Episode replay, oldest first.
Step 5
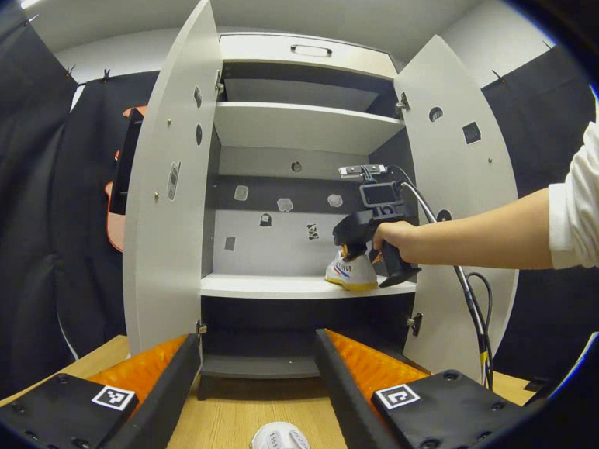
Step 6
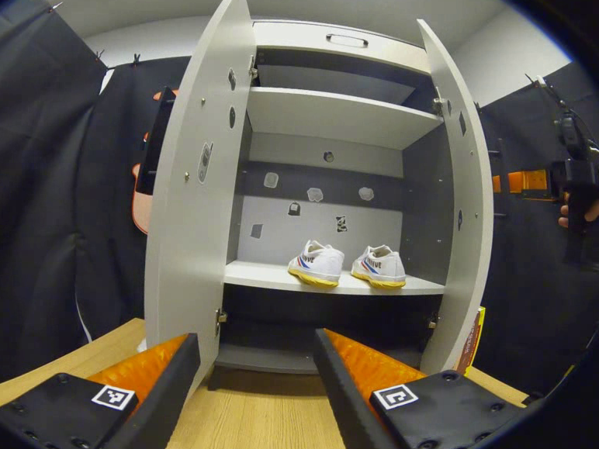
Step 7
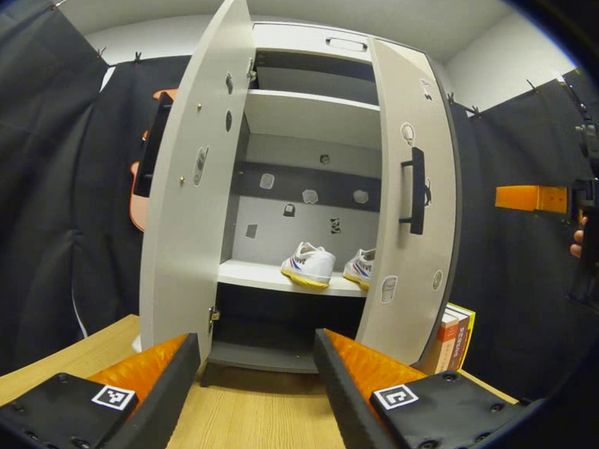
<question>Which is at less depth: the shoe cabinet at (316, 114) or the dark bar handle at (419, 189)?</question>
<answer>the dark bar handle</answer>
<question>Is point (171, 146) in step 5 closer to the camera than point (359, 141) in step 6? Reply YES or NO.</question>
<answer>YES</answer>
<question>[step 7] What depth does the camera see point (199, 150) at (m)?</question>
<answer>~0.268m</answer>
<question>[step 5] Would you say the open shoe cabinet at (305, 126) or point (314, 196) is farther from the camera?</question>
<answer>point (314, 196)</answer>
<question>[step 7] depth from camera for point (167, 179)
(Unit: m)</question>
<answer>~0.198m</answer>
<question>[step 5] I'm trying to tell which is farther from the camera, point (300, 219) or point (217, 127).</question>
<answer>point (300, 219)</answer>
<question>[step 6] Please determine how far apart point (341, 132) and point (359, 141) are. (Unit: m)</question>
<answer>~0.082m</answer>
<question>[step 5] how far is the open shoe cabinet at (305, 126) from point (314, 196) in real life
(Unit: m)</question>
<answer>~0.262m</answer>
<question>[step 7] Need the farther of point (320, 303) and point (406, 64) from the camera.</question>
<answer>point (320, 303)</answer>
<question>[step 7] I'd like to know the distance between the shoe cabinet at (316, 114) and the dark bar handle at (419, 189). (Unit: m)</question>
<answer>~0.420m</answer>
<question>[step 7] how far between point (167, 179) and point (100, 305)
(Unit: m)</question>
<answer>~1.009m</answer>
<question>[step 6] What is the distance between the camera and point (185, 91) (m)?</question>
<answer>~0.193m</answer>
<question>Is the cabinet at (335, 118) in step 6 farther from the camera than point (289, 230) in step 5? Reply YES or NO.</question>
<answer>NO</answer>
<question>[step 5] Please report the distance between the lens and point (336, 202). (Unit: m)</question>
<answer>~0.805m</answer>
